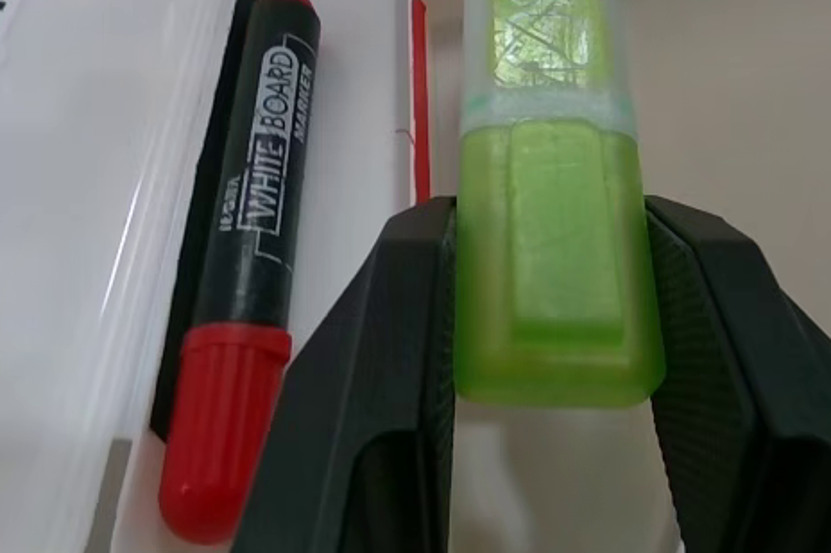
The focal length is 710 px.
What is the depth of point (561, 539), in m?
0.101
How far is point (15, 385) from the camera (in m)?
0.109
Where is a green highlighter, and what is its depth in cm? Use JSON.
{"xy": [557, 312], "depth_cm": 8.5}
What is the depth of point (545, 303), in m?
0.086
